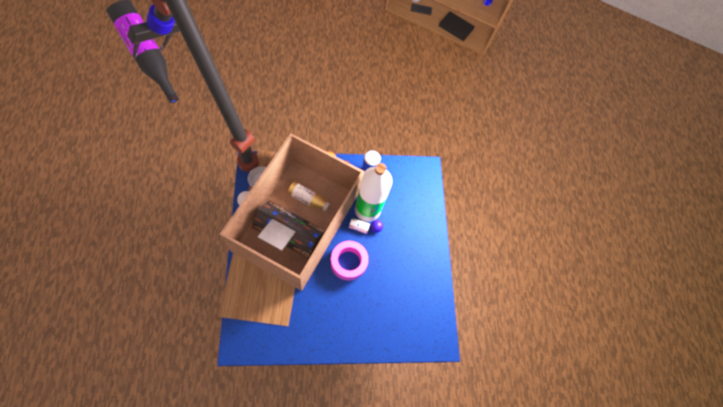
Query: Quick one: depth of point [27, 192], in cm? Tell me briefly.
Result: Looks like 222 cm.
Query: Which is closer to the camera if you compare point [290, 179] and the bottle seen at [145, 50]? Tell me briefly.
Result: The bottle seen at [145, 50], by the look of it.
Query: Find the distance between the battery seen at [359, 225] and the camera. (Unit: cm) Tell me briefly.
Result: Roughly 142 cm from the viewpoint.
